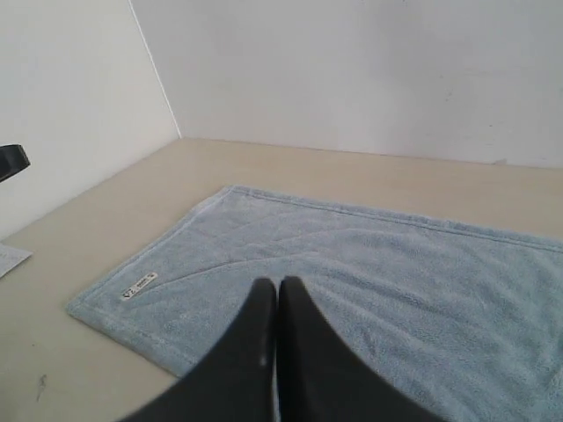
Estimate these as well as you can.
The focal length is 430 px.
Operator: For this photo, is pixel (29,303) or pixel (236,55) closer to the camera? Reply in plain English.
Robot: The nearer to the camera, of pixel (29,303) and pixel (236,55), is pixel (29,303).
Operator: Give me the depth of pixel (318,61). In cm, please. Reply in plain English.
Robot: The estimated depth of pixel (318,61) from the camera is 78.9 centimetres.
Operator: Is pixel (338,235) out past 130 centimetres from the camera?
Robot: No.
